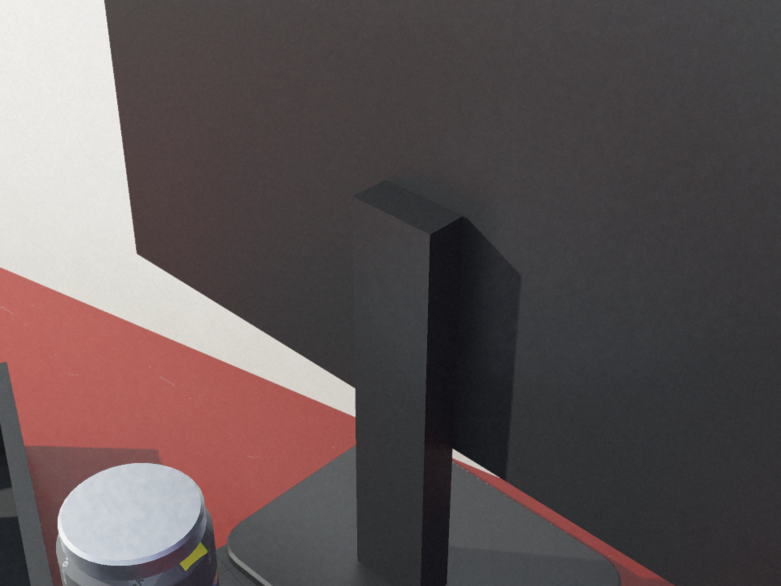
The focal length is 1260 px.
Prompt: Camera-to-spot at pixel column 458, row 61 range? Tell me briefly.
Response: Roughly 602 mm from the viewpoint.

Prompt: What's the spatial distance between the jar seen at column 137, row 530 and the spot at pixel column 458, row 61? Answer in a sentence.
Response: They're about 297 mm apart.

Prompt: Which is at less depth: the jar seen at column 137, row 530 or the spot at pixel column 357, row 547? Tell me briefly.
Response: The jar seen at column 137, row 530.

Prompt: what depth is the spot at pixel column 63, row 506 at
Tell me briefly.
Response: Roughly 682 mm from the viewpoint.

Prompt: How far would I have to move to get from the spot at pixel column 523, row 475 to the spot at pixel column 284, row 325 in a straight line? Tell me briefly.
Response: Best guess: 197 mm.

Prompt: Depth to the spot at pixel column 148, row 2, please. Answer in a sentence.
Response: It's roughly 766 mm from the lens.

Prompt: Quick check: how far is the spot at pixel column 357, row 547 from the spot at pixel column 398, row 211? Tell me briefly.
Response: Roughly 259 mm.

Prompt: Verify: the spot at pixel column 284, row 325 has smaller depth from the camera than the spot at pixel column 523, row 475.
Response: No.

